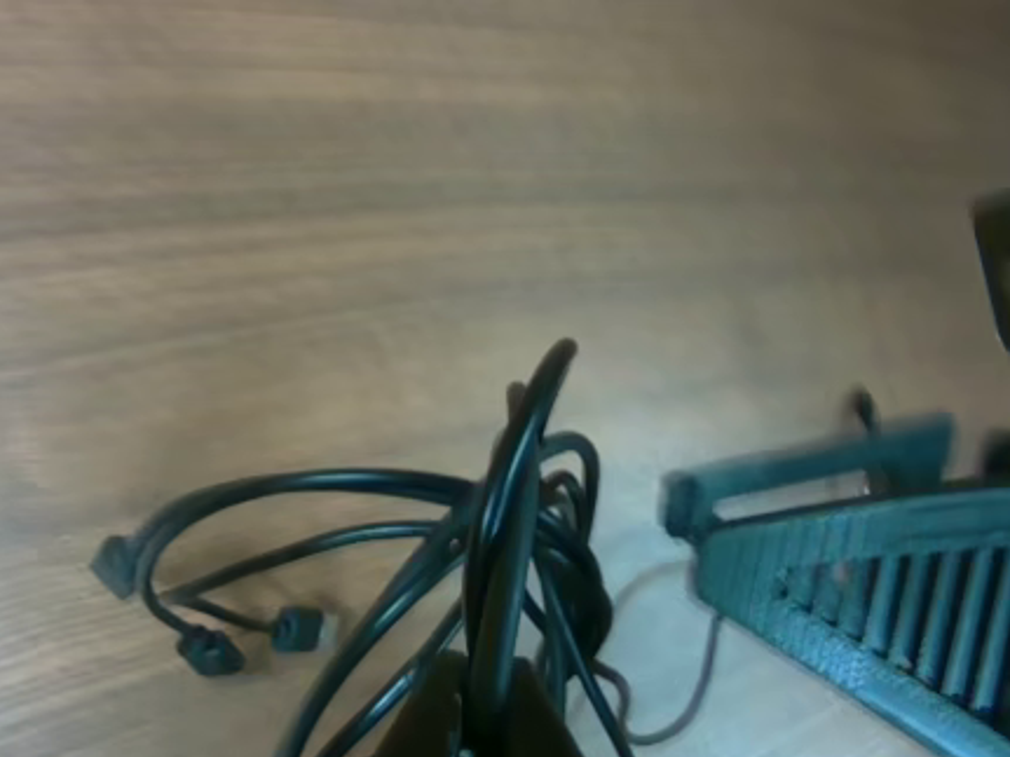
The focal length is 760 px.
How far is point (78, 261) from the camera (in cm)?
26.2
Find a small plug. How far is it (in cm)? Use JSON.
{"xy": [209, 648], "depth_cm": 24.9}
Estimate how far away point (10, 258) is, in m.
0.253
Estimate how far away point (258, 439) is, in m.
0.277
